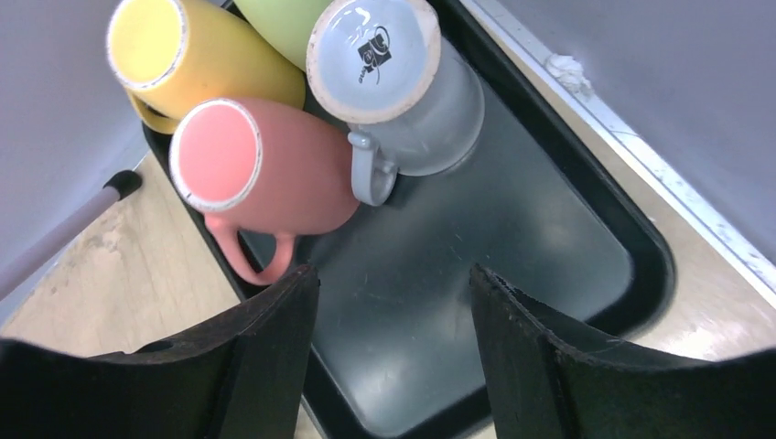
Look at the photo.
1. Of the two sideways gaps around the mug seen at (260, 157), is the gap to the left border the smaller one? Answer in JSON.
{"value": "yes"}
2. To move the mug toward the middle of the image, do I slide it left or right? Answer in JSON.
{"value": "right"}
